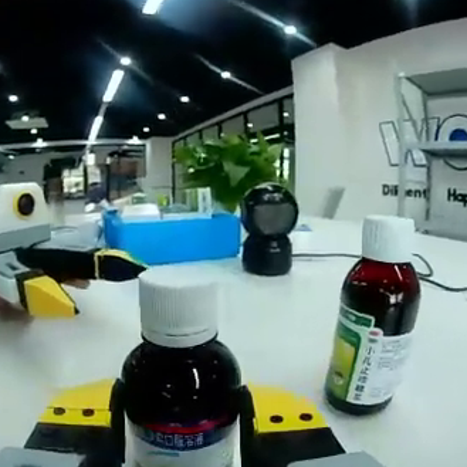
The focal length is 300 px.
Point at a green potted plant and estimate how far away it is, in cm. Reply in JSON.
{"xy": [229, 166], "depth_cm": 77.7}
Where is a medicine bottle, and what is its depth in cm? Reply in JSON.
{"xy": [182, 376], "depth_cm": 8.8}
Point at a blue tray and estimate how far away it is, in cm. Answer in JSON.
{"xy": [159, 242], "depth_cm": 51.1}
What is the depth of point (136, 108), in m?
5.541
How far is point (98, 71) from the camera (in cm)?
380.3
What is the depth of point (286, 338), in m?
0.249
